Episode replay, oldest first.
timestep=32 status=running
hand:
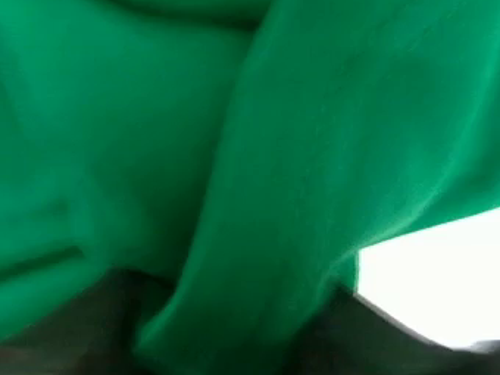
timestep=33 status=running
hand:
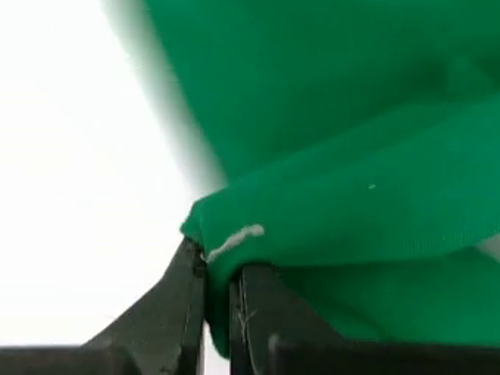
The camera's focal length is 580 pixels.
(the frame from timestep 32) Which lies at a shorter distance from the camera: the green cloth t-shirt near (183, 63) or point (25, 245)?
green cloth t-shirt near (183, 63)
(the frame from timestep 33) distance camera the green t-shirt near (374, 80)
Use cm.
26.4
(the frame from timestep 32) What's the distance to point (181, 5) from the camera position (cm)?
10.6
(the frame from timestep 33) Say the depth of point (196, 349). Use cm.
8.1
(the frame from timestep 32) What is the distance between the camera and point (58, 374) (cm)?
6.7
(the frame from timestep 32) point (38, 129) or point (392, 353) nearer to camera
point (392, 353)
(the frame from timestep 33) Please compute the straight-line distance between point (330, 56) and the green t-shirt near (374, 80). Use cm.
2.3
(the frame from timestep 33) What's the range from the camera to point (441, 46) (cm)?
25.1
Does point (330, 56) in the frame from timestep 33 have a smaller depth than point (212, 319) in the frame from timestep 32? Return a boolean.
False
